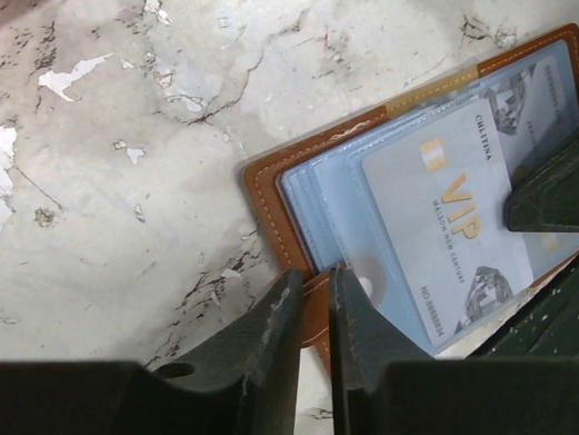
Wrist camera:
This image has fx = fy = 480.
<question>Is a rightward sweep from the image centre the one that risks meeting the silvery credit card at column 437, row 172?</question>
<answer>yes</answer>
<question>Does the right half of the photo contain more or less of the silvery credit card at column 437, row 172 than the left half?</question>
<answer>more</answer>
